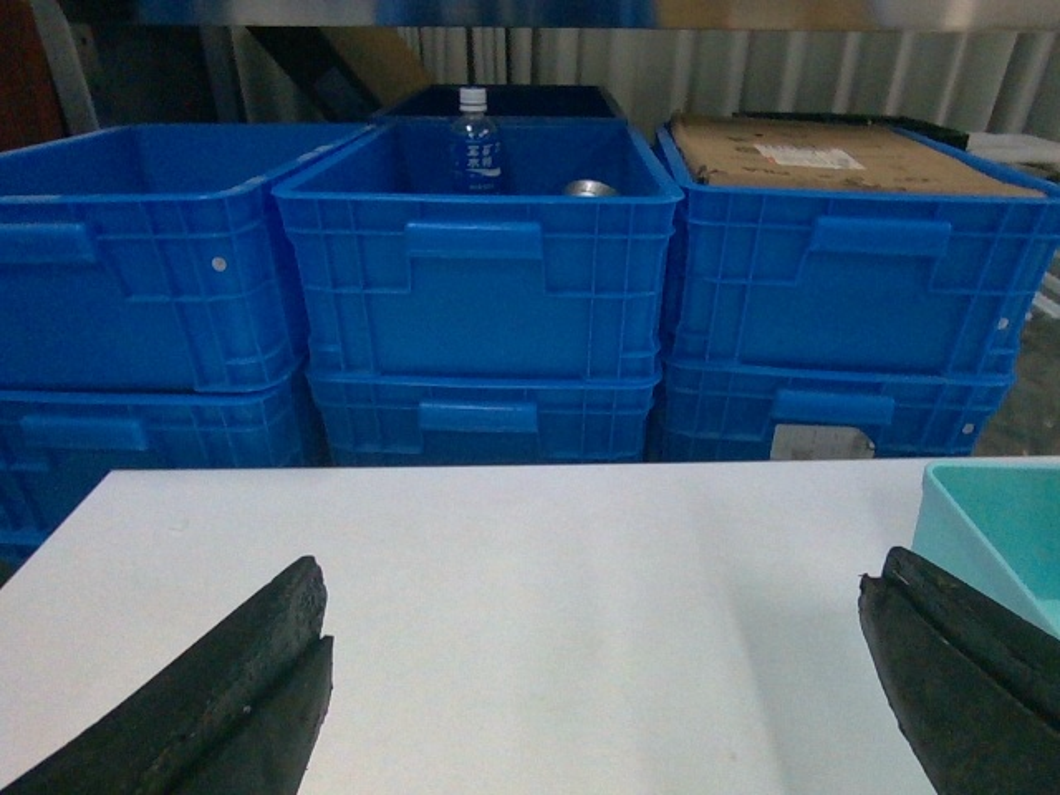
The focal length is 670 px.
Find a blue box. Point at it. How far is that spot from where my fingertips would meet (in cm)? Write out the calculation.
Where the fingertips would meet: pixel (603, 567), depth ≈ 10.0 cm
Blue box: pixel (527, 282), depth ≈ 53.3 cm
Ahead = object depth - fingertip depth = 53.3 - 10.0 = 43.3 cm
Right of the fingertips ≈ -2.3 cm
Down from the fingertips ≈ -12.9 cm
Total distance = √(ahead² + right² + down²) = √(43.3² + (-2.3)² + (-12.9)²) = 45.2 cm
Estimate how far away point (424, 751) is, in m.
0.34
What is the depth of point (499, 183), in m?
0.82
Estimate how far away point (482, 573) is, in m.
0.45
